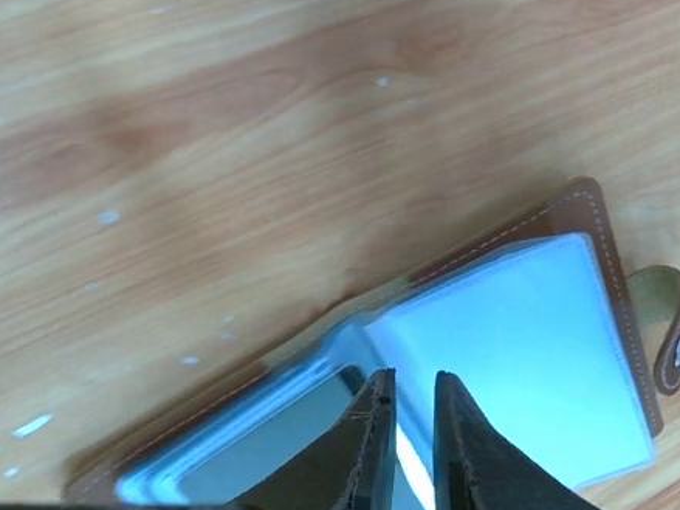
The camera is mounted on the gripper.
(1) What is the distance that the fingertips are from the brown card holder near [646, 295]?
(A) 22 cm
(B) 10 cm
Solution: B
